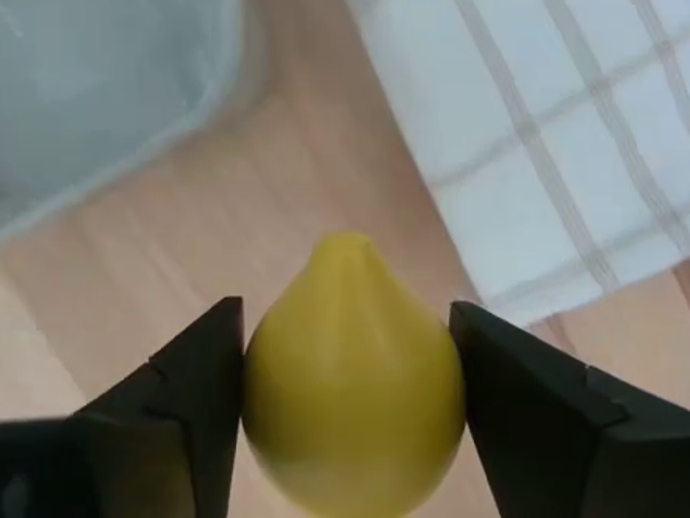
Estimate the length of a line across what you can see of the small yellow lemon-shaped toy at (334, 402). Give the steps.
True size ~ 4.0 cm
Edge pixels: (261, 467), (436, 314)
Size in the image = sqrt((436 - 261)**2 + (467 - 314)**2) = 232 px
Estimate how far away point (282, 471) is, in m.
0.09
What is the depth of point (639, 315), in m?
0.18
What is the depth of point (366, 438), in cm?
7.9
